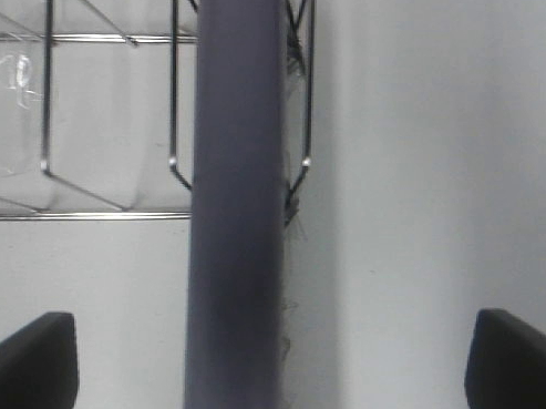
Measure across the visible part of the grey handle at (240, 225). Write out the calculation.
Actual span ≈ 2.7 cm
Edge pixels: (191, 224), (283, 226)
Span in pixels = √((283 - 191)² + (226 - 224)²) = 92 px
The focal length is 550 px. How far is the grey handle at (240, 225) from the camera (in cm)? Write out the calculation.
Distance = focal length × actual span / span in pixels = 550 × 2.7 / 92 = 16.1 cm
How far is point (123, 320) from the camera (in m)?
0.26
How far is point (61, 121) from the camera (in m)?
0.26
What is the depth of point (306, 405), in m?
0.26
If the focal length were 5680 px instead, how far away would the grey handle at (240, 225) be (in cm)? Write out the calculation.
Distance = focal length × actual span / span in pixels = 5680 × 2.7 / 92 = 166.7 cm
